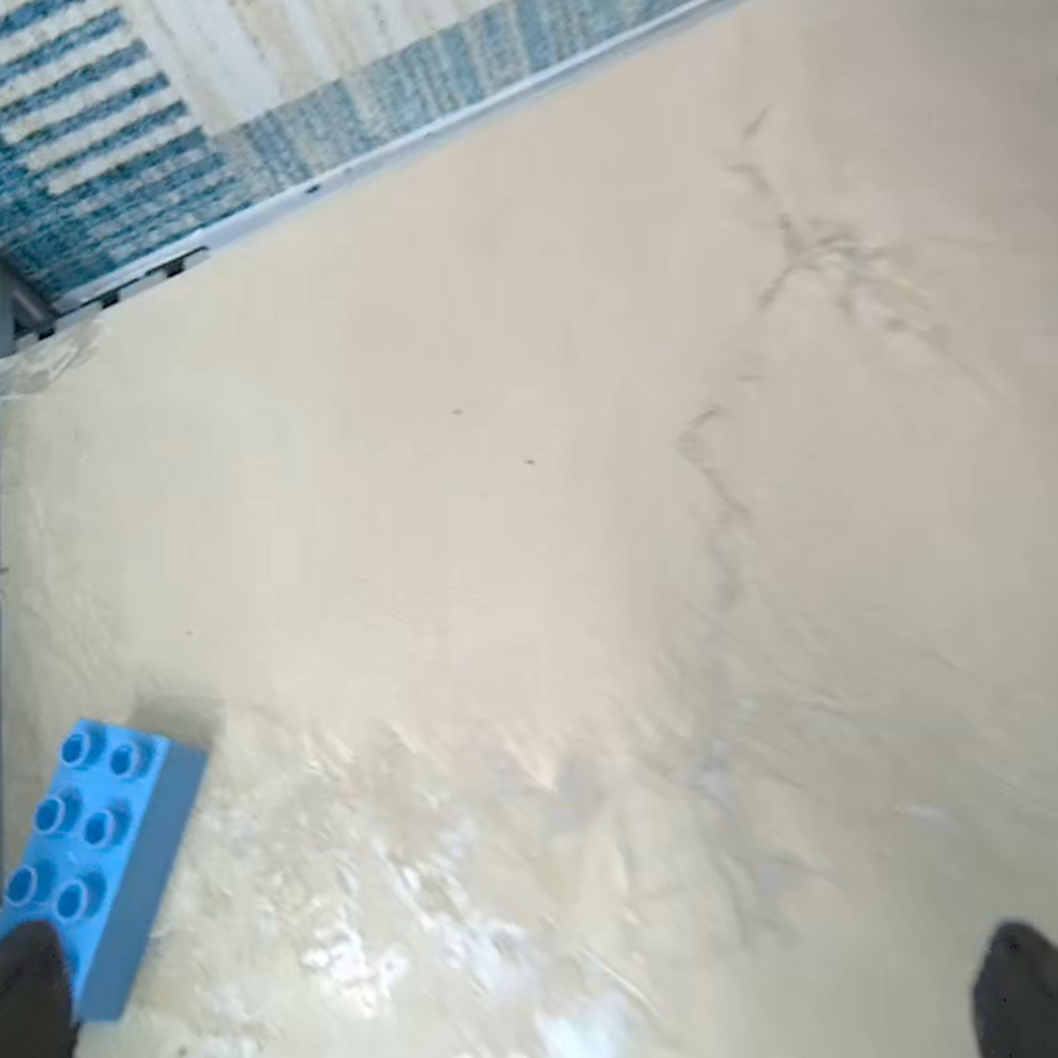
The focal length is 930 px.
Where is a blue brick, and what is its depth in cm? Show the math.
Location: (115, 812)
Edge pixels: (27, 847), (162, 893)
Size in the image = √((162 − 27)² + (893 − 847)²) = 143 px
True size ≈ 3.6 cm
Depth = focal length × true size ÷ size in the image = 930 × 3.6 ÷ 143 = 23.4 cm
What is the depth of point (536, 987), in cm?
20.9
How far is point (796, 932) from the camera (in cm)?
20.1
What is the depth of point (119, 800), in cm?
23.5
